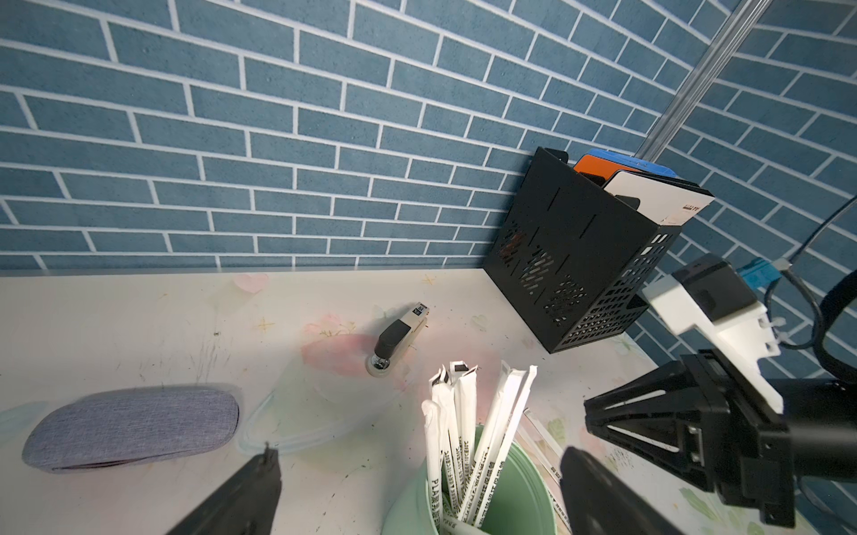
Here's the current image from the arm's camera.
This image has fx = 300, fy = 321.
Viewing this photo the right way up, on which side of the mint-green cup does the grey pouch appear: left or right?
Left.
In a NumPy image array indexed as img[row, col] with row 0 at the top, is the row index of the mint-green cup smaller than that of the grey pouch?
No.
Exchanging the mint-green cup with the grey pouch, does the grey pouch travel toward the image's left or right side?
Right.
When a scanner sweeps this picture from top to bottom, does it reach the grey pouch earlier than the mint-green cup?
Yes.
